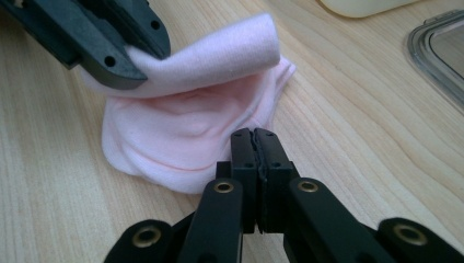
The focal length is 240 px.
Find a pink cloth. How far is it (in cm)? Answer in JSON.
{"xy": [208, 94], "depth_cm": 10.8}
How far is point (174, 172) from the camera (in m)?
0.096
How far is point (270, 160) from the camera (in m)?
0.067
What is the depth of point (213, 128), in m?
0.103
